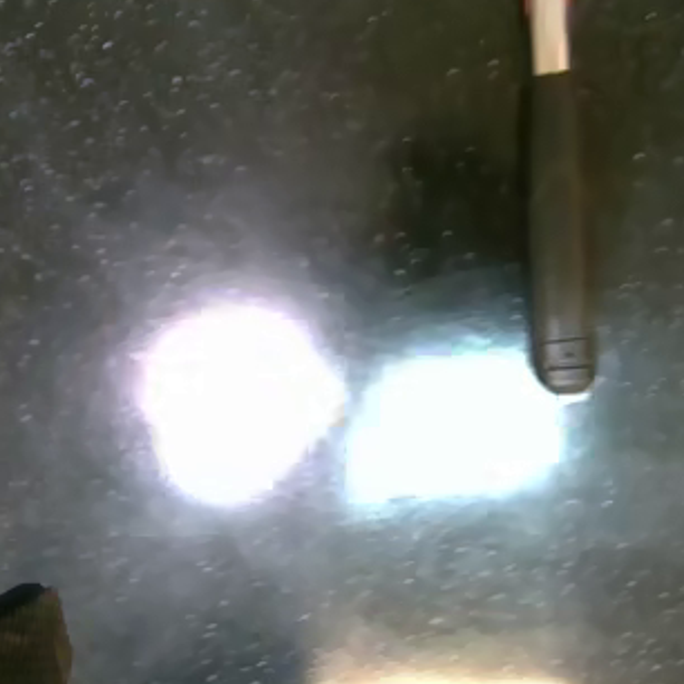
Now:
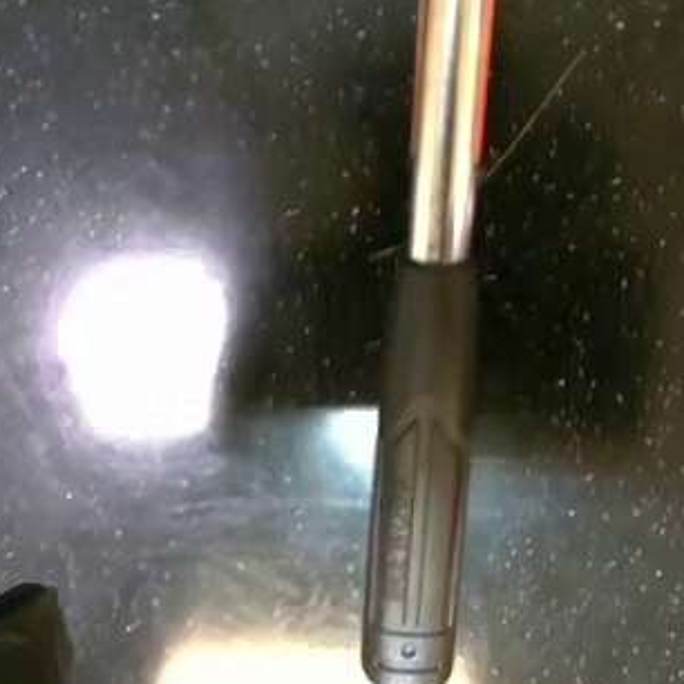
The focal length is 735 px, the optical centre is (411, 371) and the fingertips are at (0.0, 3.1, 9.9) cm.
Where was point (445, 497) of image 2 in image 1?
[578, 237]
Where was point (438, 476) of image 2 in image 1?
[572, 219]
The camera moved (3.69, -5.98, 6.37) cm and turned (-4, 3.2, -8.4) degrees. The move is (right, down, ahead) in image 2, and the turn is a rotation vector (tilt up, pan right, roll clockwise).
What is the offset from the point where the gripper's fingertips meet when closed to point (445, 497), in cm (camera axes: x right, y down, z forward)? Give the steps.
Match in image 1: (578, 237)
Lens distortion: small
With the camera's turn undone = (578, 237) rotated by (4, -3.2, 8.4) degrees = (559, 208)
Parallax in y = 208 - 497 = -289 px
Pixels from centre = 208 - 371 = -163 px
Depth = (focal length * move down - pixels from centre * move ahead) / parallax = (735 * (-5.98) - (-163) * 6.37) / (-289) = (-4395.3 - (-1038.31)) / (-289) = -3356.99 / (-289) = 11.6 cm
Right of the camera = (x - centre x) * depth / focal length = (445 - 411) * 11.6 / 735 = 0.5 cm
Down from the camera = (y - centre y) * depth / focal length = (497 - 371) * 11.6 / 735 = 2.0 cm
Offset = (right, down, depth) - fingertips = (0.5, 2.0, 11.6) - (0.0, 3.1, 9.9) = (0.5, -1.1, 1.7) cm
Is that point where the fingertips would close? no
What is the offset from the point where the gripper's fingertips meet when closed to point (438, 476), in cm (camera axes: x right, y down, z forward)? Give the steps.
Match in image 1: (572, 219)
Lens distortion: small
With the camera's turn undone = (572, 219) rotated by (4, -3.2, 8.4) degrees = (556, 189)
Parallax in y = 189 - 476 = -287 px
Pixels from centre = 189 - 371 = -182 px
Depth = (focal length * move down - pixels from centre * move ahead) / parallax = (735 * (-5.98) - (-182) * 6.37) / (-287) = (-4395.3 - (-1159.34)) / (-287) = -3235.96 / (-287) = 11.3 cm
Right of the camera = (x - centre x) * depth / focal length = (438 - 411) * 11.3 / 735 = 0.4 cm
Down from the camera = (y - centre y) * depth / focal length = (476 - 371) * 11.3 / 735 = 1.6 cm
Offset = (right, down, depth) - fingertips = (0.4, 1.6, 11.3) - (0.0, 3.1, 9.9) = (0.4, -1.5, 1.4) cm
Is that point where the fingertips would close? no
